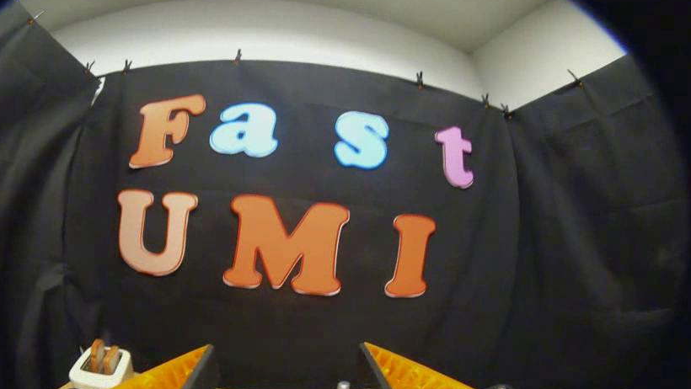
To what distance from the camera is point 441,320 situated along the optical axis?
837 mm

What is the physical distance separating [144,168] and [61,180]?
16.17 inches

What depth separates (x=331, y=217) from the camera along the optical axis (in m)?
0.823

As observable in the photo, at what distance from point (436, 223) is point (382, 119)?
0.453m

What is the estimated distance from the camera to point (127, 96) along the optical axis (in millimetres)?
800

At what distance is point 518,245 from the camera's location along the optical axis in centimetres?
99.1

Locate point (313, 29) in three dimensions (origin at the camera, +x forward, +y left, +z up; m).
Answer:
(1.221, 0.103, 1.021)

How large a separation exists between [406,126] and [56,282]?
143.7 cm

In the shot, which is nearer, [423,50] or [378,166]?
[378,166]

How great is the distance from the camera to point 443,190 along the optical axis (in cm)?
94.7

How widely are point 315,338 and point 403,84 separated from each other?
44.14 inches

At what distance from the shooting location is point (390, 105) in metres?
0.996

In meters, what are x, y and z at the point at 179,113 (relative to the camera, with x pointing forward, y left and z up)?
(0.825, 0.568, 0.363)

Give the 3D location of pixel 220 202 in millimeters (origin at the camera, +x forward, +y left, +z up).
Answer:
(775, 375, -20)

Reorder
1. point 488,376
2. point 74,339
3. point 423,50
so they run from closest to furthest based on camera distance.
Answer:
1. point 74,339
2. point 488,376
3. point 423,50

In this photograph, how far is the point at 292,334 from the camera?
2.356ft

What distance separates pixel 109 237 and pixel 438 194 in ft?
3.774

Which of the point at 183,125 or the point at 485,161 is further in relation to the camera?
the point at 485,161

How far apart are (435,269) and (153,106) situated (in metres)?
1.221

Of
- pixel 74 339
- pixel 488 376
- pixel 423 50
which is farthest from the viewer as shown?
pixel 423 50

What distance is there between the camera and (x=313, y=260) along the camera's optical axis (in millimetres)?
783

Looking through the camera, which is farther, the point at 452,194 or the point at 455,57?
the point at 455,57

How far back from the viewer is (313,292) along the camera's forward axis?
76.2cm
